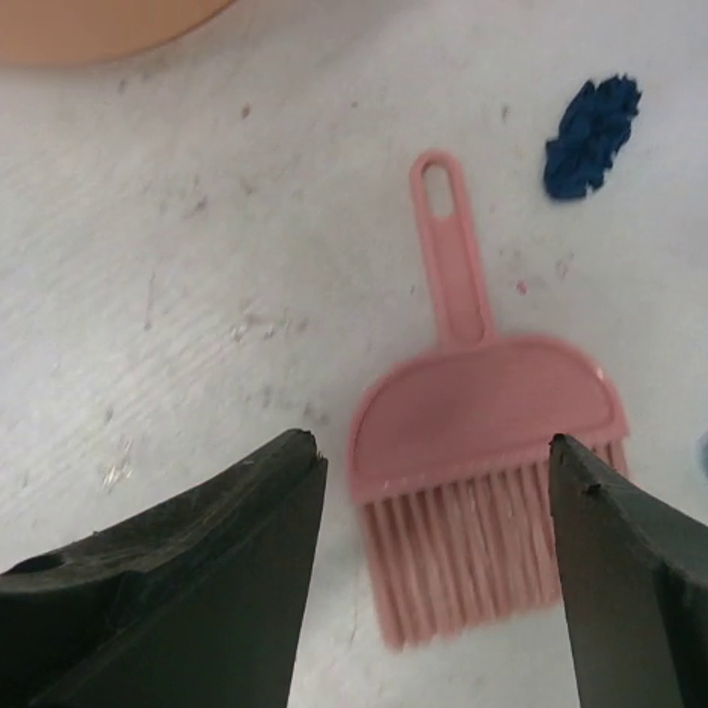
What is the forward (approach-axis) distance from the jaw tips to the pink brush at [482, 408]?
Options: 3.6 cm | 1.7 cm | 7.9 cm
7.9 cm
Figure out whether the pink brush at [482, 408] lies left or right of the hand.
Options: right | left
right
